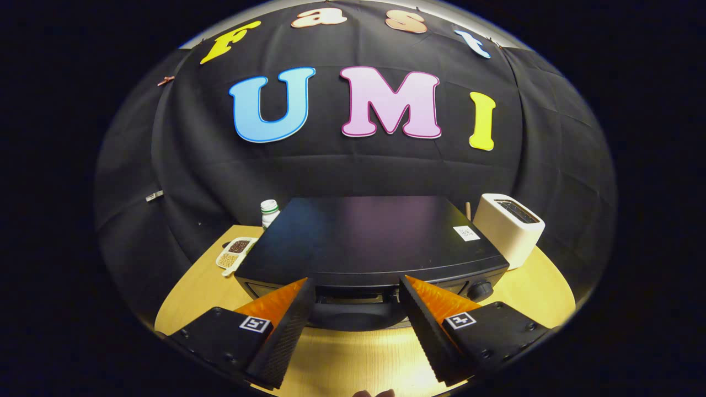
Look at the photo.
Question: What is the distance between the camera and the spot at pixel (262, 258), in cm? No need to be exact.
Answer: The camera is 18 cm from the spot at pixel (262, 258).

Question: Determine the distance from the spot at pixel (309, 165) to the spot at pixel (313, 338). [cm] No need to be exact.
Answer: Looks like 57 cm.

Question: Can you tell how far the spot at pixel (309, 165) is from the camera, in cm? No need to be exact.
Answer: About 60 cm from the camera.

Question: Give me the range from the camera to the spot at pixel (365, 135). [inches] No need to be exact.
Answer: Estimated at 22 in.

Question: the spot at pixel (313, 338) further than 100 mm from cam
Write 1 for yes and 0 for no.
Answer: 1

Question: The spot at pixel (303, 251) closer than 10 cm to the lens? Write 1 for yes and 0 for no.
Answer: 0

